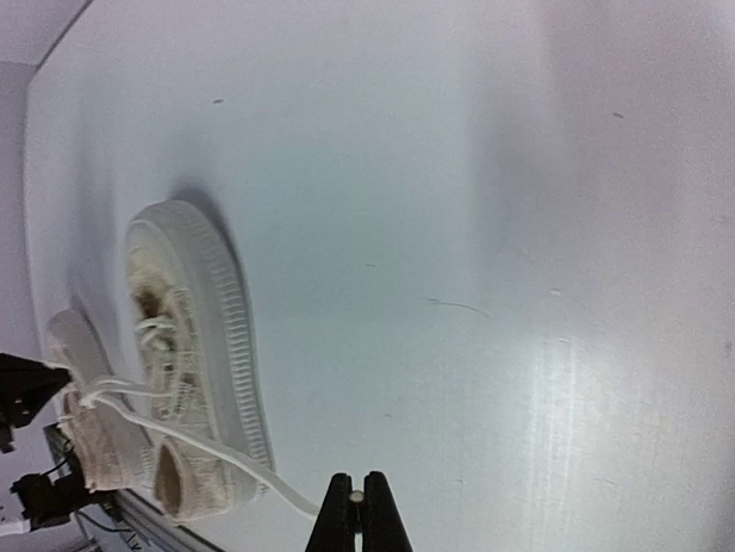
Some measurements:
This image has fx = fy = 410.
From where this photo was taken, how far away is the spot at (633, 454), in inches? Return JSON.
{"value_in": 6.6}
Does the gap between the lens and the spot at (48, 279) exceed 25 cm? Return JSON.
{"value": true}
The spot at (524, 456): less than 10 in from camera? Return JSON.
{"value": true}
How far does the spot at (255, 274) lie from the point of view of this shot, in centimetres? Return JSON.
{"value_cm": 27.7}
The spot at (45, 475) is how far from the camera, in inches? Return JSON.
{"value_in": 18.7}
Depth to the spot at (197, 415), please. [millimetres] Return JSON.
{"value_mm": 252}
